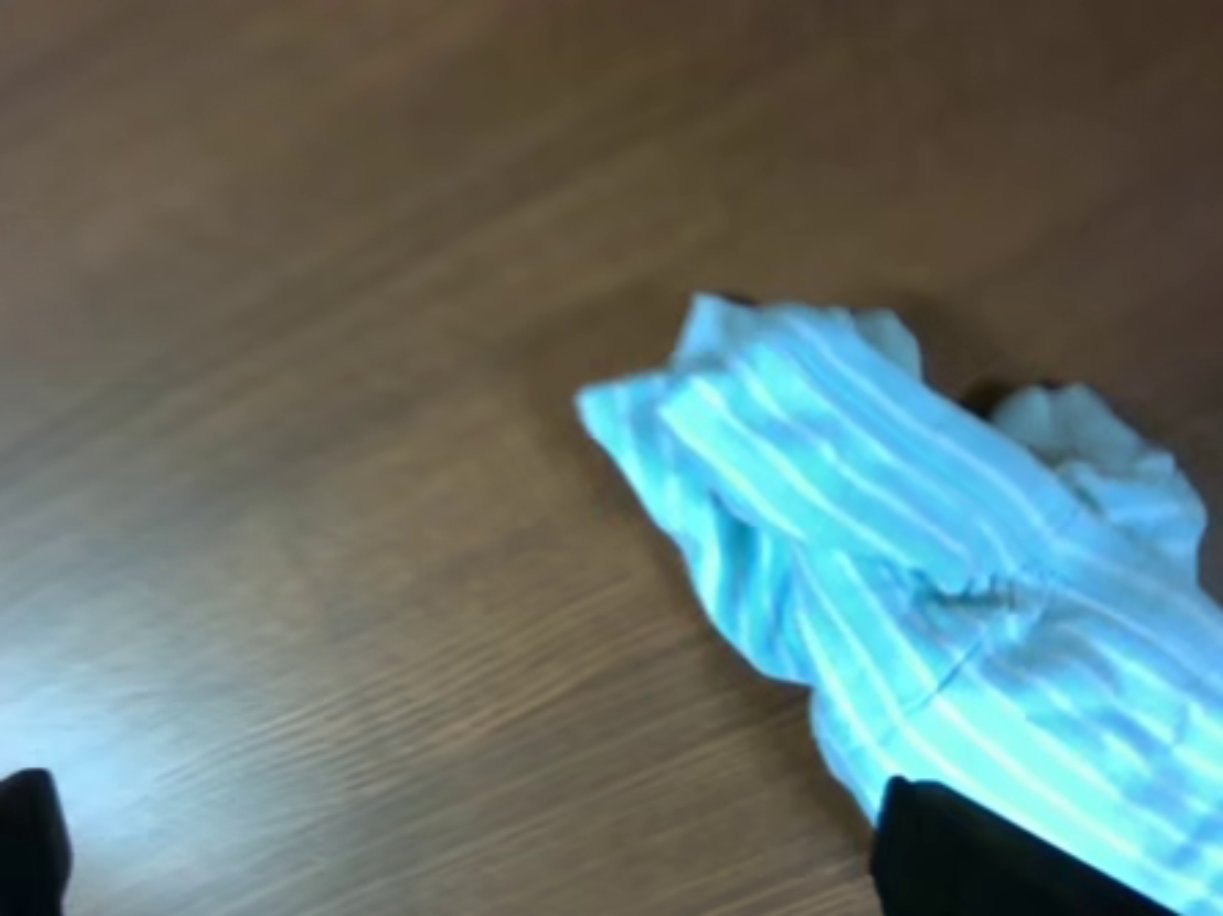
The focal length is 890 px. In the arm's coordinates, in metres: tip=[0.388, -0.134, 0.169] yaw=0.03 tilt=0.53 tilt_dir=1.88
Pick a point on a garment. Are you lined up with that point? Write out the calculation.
Garment: pixel (941, 558)
Spot straight below the gripper: (587, 654)
Offset right in the image ~ 0.086 m
Offset up in the image ~ 0.029 m
Image right, in the arm's axes = (cos(yaw), sin(yaw)) = (cos(0.03), sin(0.03)) = (1.000, 0.030)
Image up, in the arm's axes = (-sin(yaw), cos(yaw)) = (-0.030, 1.000)
Move = offset right * image right + offset up * image up = 0.086 * (1.000, 0.030) + 0.029 * (-0.030, 1.000) = (0.085, 0.032) m
New position = tip + move = (0.388, -0.134) + (0.085, 0.032) = (0.473, -0.102) m
Length of the move = sqrt(0.085**2 + 0.032**2) = 0.091 m
Lined up (within 0.02 m)? 0.091 >= 0.02, so no
